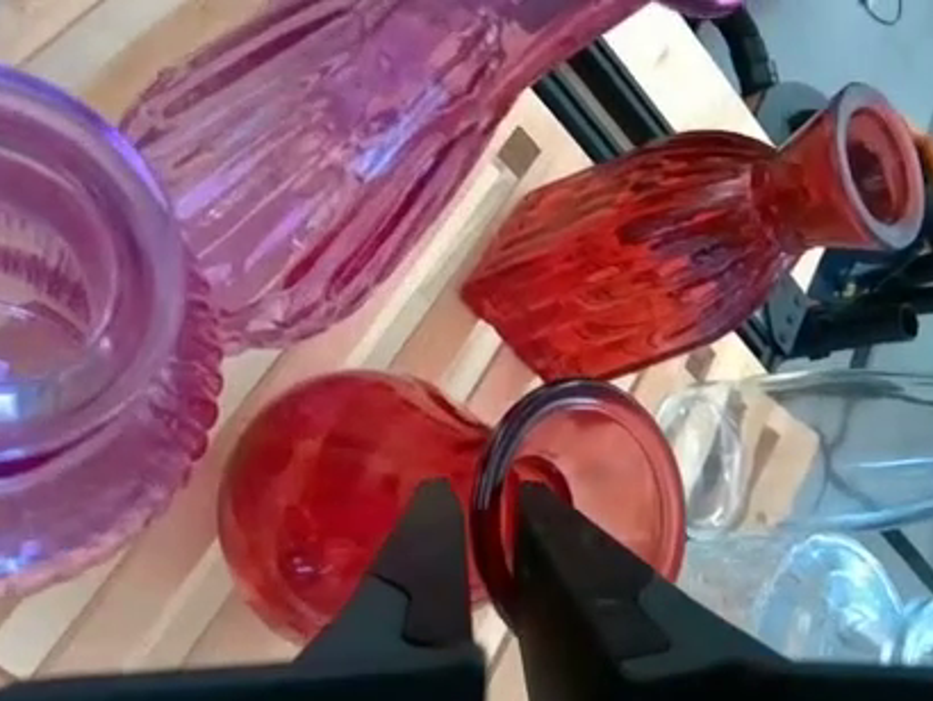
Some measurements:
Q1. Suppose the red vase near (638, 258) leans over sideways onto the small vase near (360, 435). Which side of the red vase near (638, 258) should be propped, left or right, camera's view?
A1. left

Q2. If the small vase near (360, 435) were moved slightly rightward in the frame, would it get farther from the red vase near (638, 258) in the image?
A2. no

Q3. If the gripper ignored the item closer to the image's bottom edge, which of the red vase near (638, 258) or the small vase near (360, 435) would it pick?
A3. the red vase

